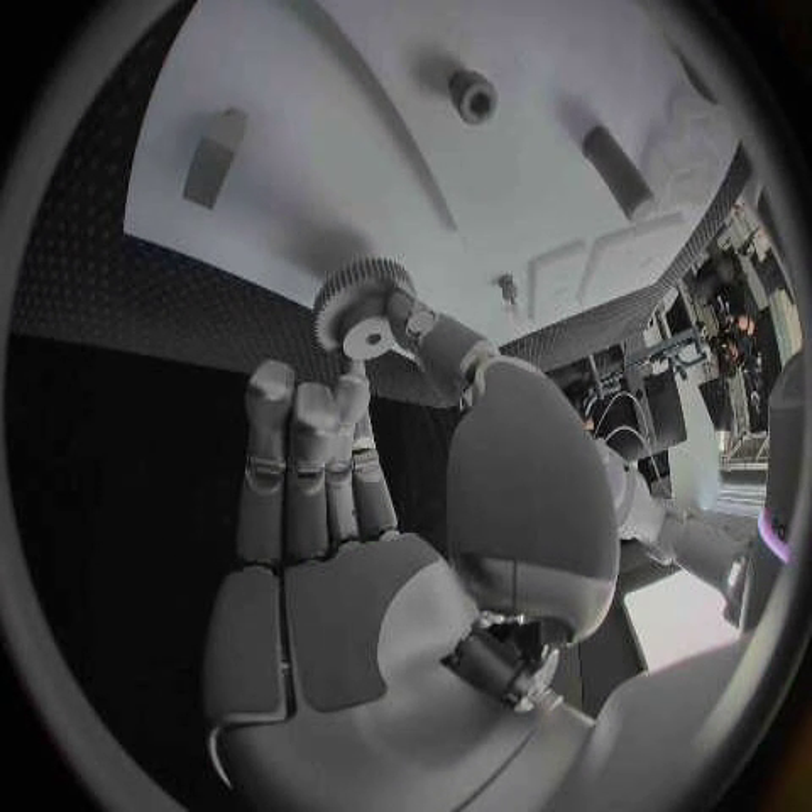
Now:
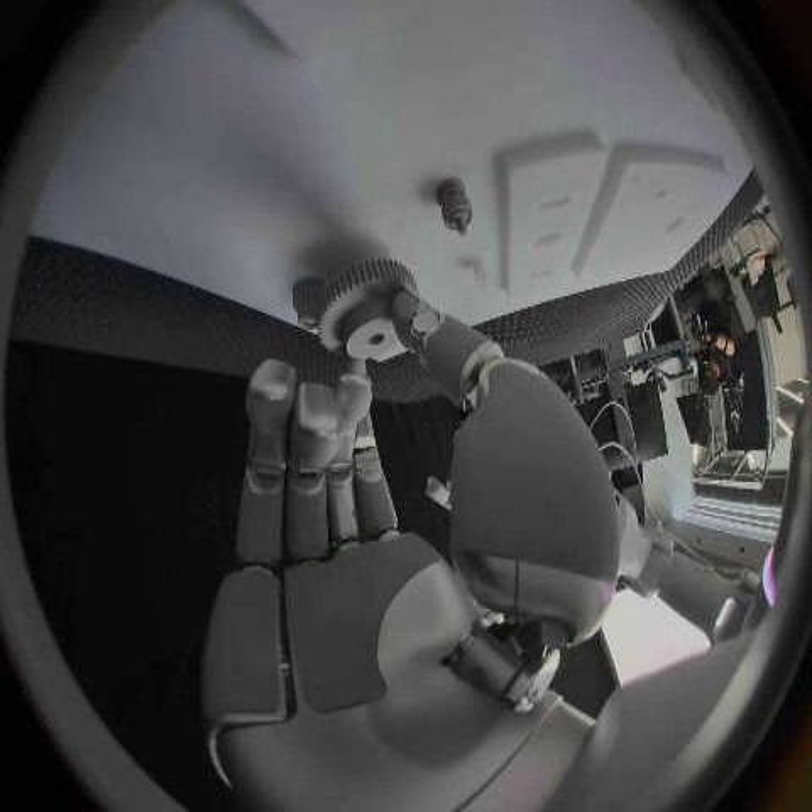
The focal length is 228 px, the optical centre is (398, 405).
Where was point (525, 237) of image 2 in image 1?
[544, 293]
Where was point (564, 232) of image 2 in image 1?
[567, 285]
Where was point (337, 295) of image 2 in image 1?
moved
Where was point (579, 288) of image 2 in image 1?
[583, 309]
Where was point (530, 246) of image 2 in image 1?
[547, 296]
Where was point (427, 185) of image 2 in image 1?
[494, 277]
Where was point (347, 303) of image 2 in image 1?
moved
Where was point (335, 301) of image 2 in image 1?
moved
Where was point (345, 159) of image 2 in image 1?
[460, 270]
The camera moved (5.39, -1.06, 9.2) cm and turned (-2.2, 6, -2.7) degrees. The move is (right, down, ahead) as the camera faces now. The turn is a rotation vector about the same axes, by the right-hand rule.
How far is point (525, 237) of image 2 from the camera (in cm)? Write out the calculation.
Match in image 1: (544, 293)
Lens distortion: too large to triangulate
Depth ≈ 11.0 cm
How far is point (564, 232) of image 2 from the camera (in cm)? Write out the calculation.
Match in image 1: (567, 285)
Lens distortion: too large to triangulate
Depth ≈ 10.4 cm
